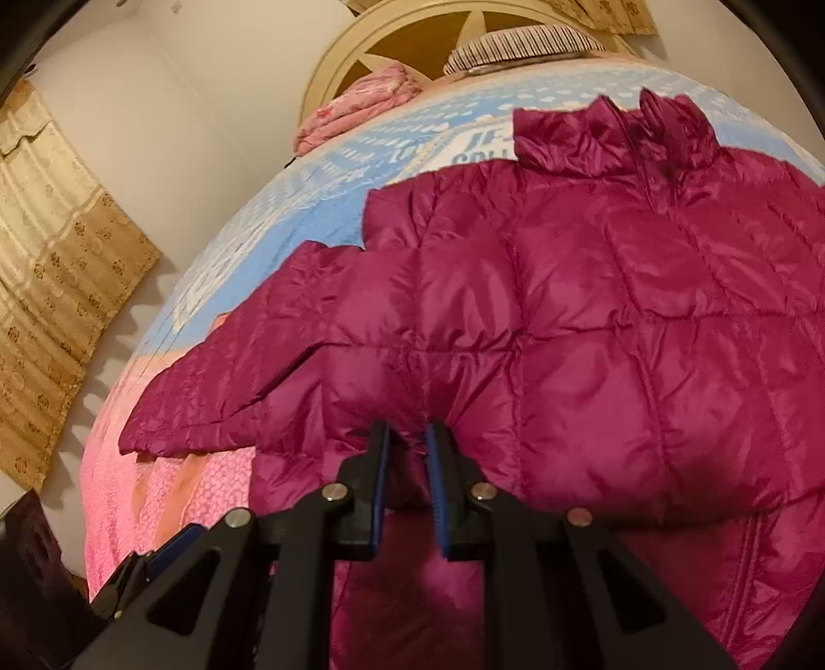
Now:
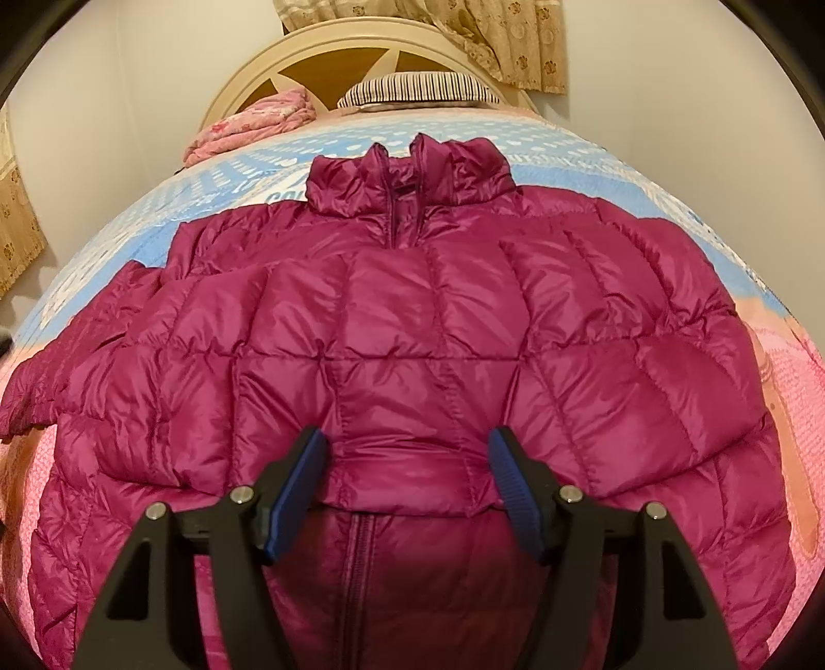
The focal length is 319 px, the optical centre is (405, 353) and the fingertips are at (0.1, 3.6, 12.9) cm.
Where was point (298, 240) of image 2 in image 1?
[554, 204]
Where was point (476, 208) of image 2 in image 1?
[710, 173]
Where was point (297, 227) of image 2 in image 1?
[533, 190]
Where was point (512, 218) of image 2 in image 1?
[739, 185]
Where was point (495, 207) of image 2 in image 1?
[722, 173]
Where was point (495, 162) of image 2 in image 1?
[703, 121]
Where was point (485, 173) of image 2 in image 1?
[700, 133]
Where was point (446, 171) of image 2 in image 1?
[679, 130]
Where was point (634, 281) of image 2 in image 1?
out of view
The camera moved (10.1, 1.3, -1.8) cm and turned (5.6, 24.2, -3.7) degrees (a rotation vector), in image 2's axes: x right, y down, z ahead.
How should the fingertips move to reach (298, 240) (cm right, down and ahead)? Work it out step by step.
Match in image 1: (554, 204)
Lens distortion: too large to triangulate
Depth ≈ 21.9 cm
Right of the camera ≈ -8.0 cm
Down from the camera ≈ -8.5 cm
From the fingertips = (right, down, depth) - fingertips = (-8.0, -8.5, 21.9) - (0.1, 3.6, 12.9) = (-8.1, -12.1, 9.0) cm
Between the fingers? no
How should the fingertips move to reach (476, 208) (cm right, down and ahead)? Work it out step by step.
Match in image 1: (710, 173)
Lens distortion: too large to triangulate
Depth ≈ 22.5 cm
Right of the camera ≈ 5.5 cm
Down from the camera ≈ -11.2 cm
From the fingertips = (right, down, depth) - fingertips = (5.5, -11.2, 22.5) - (0.1, 3.6, 12.9) = (5.4, -14.8, 9.6) cm
Between the fingers? no
